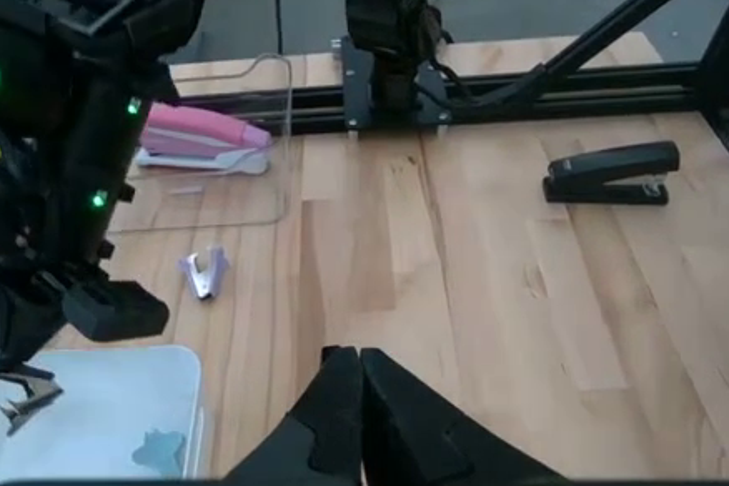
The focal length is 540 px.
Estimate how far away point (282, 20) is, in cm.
262.1
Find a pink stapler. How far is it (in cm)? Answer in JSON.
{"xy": [198, 138], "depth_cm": 60.2}
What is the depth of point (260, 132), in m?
0.61
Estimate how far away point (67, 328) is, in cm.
52.2
